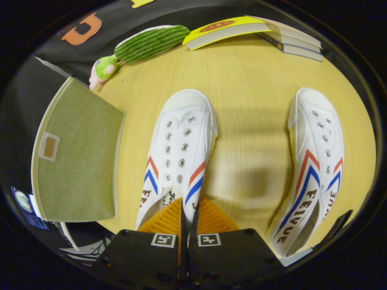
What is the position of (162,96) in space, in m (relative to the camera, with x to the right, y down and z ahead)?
(-0.064, -0.120, 0.256)

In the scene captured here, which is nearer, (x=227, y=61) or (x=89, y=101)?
(x=89, y=101)

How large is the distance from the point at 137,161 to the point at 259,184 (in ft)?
0.650

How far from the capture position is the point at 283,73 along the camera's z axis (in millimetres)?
179

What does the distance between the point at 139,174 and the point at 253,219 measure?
0.635 ft

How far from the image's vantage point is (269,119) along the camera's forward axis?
0.164 m

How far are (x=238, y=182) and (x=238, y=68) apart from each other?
0.255 m

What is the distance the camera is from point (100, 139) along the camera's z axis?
0.210m

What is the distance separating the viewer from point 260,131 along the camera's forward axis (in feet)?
0.532

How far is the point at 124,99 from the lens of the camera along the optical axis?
317mm

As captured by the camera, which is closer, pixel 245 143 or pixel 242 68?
pixel 245 143

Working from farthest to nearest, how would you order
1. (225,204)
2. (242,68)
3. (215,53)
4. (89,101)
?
1. (215,53)
2. (242,68)
3. (89,101)
4. (225,204)

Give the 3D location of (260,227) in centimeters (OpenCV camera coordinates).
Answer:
(8.6, 11.8, 11.4)

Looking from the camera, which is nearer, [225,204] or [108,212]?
[225,204]

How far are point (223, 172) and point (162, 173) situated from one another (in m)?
0.076

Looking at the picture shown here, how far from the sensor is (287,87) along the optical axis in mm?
168

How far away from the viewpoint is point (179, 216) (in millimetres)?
97

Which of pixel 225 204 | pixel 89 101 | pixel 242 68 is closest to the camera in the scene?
pixel 225 204

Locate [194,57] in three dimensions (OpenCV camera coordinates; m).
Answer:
(0.006, -0.278, 0.281)

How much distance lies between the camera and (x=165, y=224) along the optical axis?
0.082 m

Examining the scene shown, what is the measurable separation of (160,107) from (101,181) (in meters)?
0.207

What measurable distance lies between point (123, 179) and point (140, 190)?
0.050 m

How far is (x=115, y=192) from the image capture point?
210 millimetres
